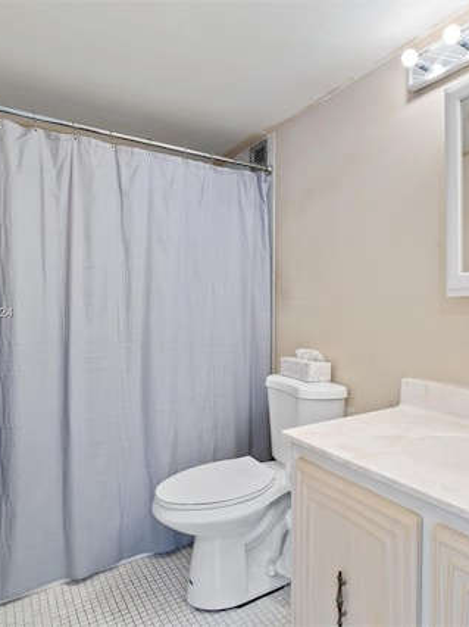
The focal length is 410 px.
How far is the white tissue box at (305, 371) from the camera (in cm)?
179.8
